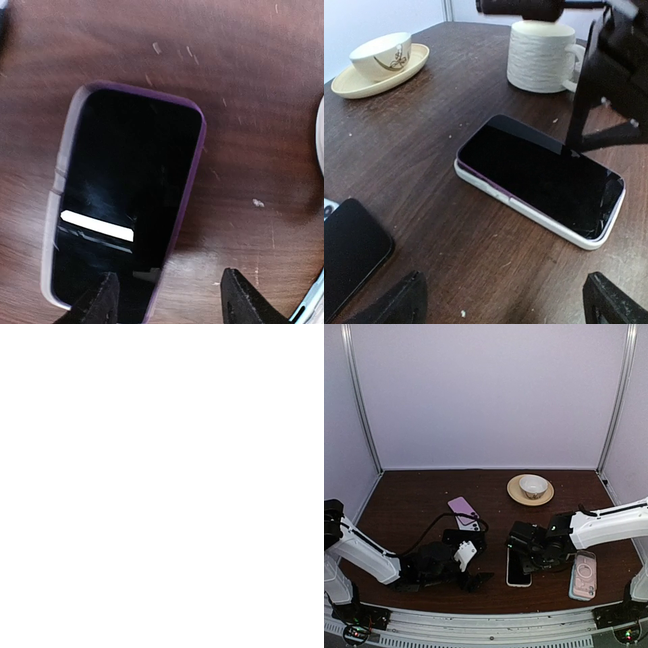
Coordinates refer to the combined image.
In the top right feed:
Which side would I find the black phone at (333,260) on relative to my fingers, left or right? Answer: Left
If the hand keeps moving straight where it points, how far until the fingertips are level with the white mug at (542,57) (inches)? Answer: About 9.1 in
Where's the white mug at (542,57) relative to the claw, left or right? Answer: Right
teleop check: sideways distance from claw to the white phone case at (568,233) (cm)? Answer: 4.7 cm to the right
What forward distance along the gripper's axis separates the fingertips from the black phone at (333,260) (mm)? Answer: About 34 mm
